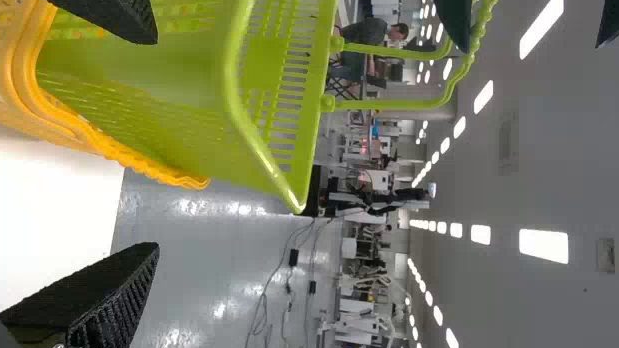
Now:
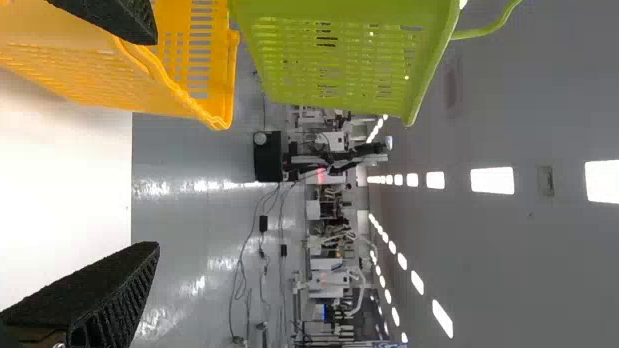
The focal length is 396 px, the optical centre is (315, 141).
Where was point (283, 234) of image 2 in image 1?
[314, 270]
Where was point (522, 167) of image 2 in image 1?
[578, 236]
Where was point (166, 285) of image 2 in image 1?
[181, 312]
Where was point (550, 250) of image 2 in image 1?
[608, 336]
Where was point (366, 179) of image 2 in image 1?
[408, 222]
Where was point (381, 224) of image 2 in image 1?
[419, 271]
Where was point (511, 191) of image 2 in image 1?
[565, 260]
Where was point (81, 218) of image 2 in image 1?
[40, 265]
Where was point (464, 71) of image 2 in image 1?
[521, 123]
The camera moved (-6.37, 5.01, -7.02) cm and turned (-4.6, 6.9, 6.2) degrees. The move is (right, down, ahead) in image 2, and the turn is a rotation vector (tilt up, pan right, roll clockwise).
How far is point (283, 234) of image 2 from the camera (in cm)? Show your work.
Match in image 1: (314, 270)
Lens distortion: small
With the camera's turn undone = (314, 270) rotated by (4.6, -6.9, -6.2) degrees = (279, 238)
Parallax in x = 279 - 283 = -4 px, too small to triangulate
Depth ≈ 632.1 cm
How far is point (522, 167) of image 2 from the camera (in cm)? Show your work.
Match in image 1: (578, 236)
Lens distortion: small
With the camera's turn undone = (578, 236) rotated by (4.6, -6.9, -6.2) degrees = (518, 174)
Parallax in y = 174 - 167 = 7 px, too small to triangulate
Depth ≈ 367.9 cm
